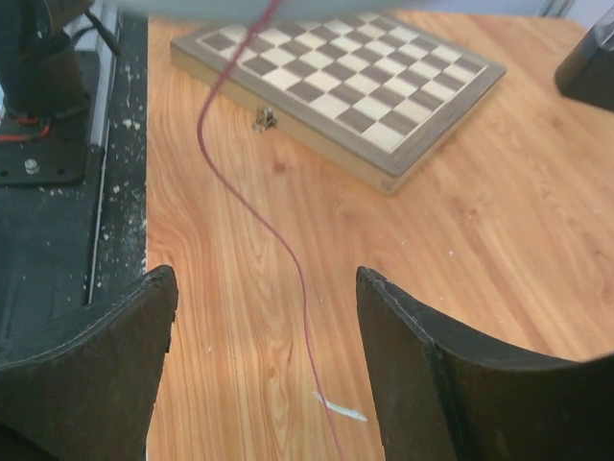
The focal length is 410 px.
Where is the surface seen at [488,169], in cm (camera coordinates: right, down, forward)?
(18.0, -6.1, 41.9)

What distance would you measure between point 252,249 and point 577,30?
0.724 meters

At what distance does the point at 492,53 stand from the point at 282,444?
59.5cm

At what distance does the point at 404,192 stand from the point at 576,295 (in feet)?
0.512

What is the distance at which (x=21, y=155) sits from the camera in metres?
0.315

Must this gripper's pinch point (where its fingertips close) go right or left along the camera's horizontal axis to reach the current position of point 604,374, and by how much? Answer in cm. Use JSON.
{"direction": "right", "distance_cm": 4.3}

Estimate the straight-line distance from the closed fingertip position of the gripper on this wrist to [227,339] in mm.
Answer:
127

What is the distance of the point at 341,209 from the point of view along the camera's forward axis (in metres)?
0.350

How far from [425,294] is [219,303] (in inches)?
5.91

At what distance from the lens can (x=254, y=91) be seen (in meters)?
0.398

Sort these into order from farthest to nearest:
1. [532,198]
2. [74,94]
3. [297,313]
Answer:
[532,198] → [74,94] → [297,313]

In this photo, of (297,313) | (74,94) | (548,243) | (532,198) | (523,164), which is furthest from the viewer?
(523,164)

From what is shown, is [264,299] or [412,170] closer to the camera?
[264,299]

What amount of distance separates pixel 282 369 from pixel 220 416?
0.150 feet

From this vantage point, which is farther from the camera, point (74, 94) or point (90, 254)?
point (74, 94)

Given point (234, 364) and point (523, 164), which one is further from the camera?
point (523, 164)

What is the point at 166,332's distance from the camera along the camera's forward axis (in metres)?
0.131

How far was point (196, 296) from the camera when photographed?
0.902 ft

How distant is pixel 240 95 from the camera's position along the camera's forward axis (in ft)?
1.346

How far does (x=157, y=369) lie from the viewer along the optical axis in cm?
12.2

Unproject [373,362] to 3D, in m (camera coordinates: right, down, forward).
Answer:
(0.020, 0.040, 0.125)

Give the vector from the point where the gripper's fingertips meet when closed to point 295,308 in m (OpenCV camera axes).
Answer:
(0.006, 0.036, 0.133)

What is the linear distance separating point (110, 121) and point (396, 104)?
288 millimetres

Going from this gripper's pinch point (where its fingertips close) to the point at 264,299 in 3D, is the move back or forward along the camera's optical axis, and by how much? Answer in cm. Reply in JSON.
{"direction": "forward", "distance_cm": 13.4}

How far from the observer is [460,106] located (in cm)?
43.9

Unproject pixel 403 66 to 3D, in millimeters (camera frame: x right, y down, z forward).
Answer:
(109, -187, 474)

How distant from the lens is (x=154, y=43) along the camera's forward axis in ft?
1.547
